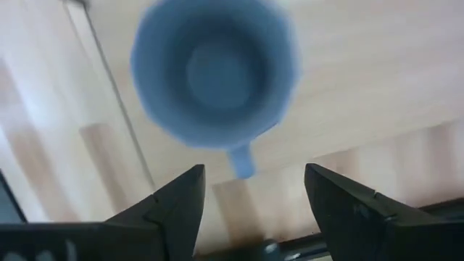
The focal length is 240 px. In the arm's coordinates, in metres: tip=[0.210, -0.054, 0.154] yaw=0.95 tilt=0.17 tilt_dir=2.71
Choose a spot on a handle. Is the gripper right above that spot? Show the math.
Handle: pixel (241, 159)
Where the gripper would land: (251, 150)
Gap right in the image ≈ -0.007 m
Gap up in the image ≈ -0.006 m
Image right, in the arm's axes = (cos(yaw), sin(yaw)) = (cos(0.95), sin(0.95)) = (0.582, 0.813)
Image up, in the arm's axes = (-sin(yaw), cos(yaw)) = (-0.813, 0.582)
Move = gap right · image right + gap up · image up = -0.007 · (0.582, 0.813) + (-0.006) · (-0.813, 0.582) = (0.001, -0.009) m
New position = tip + move = (0.210, -0.054) + (0.001, -0.009) = (0.211, -0.063) m
Length of the move = √(0.001² + (-0.009)²) = 0.009 m
Lined up (within 0.02 m)? 0.009 < 0.02, so yes
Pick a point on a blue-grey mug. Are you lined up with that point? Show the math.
Blue-grey mug: pixel (213, 68)
Where the gripper would land: (251, 150)
Gap right in the image ≈ -0.033 m
Gap up in the image ≈ 0.054 m
Image right, in the arm's axes = (cos(yaw), sin(yaw)) = (cos(0.95), sin(0.95)) = (0.582, 0.813)
Image up, in the arm's axes = (-sin(yaw), cos(yaw)) = (-0.813, 0.582)
Move = gap right · image right + gap up · image up = -0.033 · (0.582, 0.813) + 0.054 · (-0.813, 0.582) = (-0.063, 0.005) m
New position = tip + move = (0.210, -0.054) + (-0.063, 0.005) = (0.147, -0.049) m
Length of the move = √((-0.063)² + 0.005²) = 0.063 m
Lined up (within 0.02 m)? 0.063 ≥ 0.02, so no
